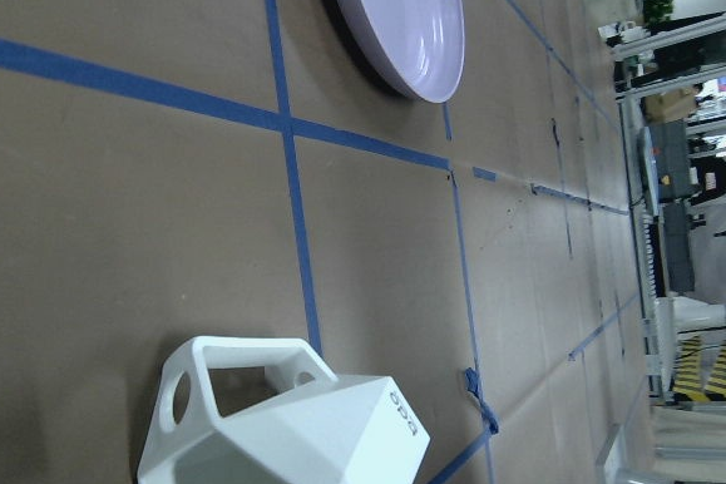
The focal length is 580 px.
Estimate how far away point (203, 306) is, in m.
0.246
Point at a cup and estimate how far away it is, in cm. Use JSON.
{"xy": [287, 482], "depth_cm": 17.9}
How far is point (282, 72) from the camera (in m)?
0.312
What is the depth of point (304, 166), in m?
0.320
